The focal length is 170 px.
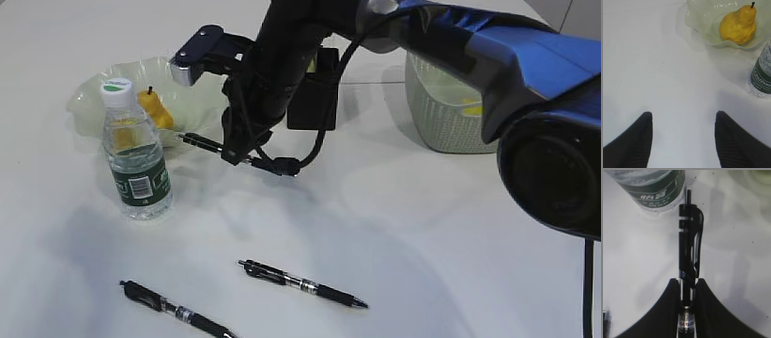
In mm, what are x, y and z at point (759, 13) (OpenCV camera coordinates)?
(174, -171, 420)

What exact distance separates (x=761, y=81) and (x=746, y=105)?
63 millimetres

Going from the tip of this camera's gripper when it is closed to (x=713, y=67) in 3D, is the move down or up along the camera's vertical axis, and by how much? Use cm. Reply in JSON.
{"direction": "up", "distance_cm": 6.3}

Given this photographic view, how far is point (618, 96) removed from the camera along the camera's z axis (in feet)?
1.168

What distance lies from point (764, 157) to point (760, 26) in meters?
0.400

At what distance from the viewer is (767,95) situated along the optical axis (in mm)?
313

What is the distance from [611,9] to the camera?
1.577 ft

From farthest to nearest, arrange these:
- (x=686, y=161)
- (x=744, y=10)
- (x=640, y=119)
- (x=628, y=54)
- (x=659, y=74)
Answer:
1. (x=628, y=54)
2. (x=659, y=74)
3. (x=744, y=10)
4. (x=686, y=161)
5. (x=640, y=119)

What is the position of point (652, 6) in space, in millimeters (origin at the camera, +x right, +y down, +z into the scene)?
(-95, -218, 474)

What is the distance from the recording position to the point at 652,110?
13.23 inches

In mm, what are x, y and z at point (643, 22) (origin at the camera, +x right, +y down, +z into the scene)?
(-114, -163, 447)

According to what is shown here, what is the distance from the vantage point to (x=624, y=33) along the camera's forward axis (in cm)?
43.4

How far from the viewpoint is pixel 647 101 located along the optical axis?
345 millimetres

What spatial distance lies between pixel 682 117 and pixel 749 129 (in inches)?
4.65

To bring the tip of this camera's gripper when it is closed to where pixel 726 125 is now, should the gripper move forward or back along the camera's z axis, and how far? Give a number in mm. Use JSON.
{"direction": "back", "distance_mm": 23}

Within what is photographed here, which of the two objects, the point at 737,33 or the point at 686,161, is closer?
the point at 686,161

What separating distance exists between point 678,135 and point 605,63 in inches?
9.42

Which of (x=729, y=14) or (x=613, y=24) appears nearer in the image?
(x=729, y=14)

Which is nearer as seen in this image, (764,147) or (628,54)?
(764,147)

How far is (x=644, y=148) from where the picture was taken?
97mm

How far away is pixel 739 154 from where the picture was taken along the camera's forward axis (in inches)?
3.14

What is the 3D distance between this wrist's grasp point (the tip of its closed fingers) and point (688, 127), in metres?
0.202

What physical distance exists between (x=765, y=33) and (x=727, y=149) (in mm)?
345

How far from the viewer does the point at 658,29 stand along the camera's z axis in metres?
0.431

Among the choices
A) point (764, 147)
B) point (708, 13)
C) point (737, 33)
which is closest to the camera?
point (764, 147)

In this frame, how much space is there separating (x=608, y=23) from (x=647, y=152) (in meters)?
0.446

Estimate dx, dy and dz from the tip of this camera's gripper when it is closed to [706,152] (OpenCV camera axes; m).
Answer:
(0.035, 0.088, 0.175)
